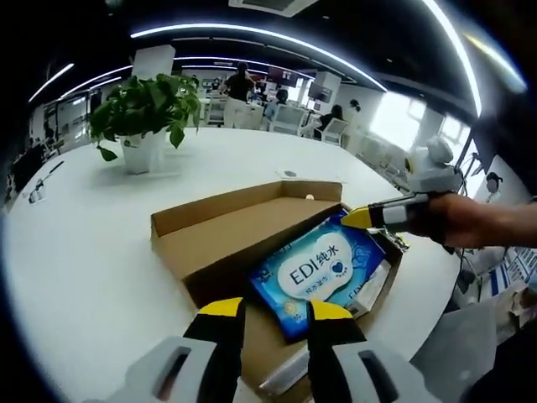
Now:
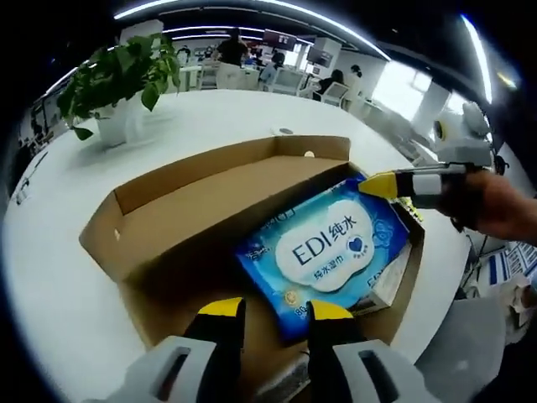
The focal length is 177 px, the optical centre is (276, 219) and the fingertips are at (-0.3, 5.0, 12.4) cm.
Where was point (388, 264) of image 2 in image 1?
[368, 281]
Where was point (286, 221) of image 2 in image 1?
[284, 253]
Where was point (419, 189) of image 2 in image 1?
[388, 219]
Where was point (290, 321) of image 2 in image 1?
[289, 325]
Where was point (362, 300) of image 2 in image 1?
[348, 307]
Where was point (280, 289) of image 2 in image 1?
[281, 302]
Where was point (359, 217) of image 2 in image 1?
[341, 246]
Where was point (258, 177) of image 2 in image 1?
[271, 215]
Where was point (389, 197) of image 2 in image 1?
[366, 227]
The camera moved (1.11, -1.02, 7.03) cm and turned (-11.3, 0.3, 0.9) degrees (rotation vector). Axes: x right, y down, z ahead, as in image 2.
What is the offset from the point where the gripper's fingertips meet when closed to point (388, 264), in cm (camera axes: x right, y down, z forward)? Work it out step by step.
In image 1: (368, 281)
Lens distortion: too large to triangulate
Estimated depth ≈ 16.1 cm
Right of the camera ≈ 12.2 cm
Down from the camera ≈ 5.0 cm
From the fingertips = (right, down, depth) - fingertips = (12.2, 5.0, 16.1) - (-0.3, 5.0, 12.4) = (12.5, 0.0, 3.7) cm
Between the fingers? no
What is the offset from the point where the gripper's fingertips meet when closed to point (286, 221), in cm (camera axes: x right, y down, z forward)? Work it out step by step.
In image 1: (284, 253)
Lens distortion: small
With the camera's turn undone = (284, 253) rotated by (11.3, -0.3, -0.9) degrees = (283, 218)
Parallax in x = 283 - 286 = -3 px, too small to triangulate
Estimated depth ≈ 16.8 cm
Right of the camera = (x - centre x) × depth / focal length = (286 - 276) × 16.8 / 177 = 0.9 cm
Down from the camera = (y - centre y) × depth / focal length = (221 - 219) × 16.8 / 177 = 0.2 cm
From the fingertips = (right, down, depth) - fingertips = (0.9, 0.2, 16.8) - (-0.3, 5.0, 12.4) = (1.2, -4.8, 4.4) cm
Between the fingers? no
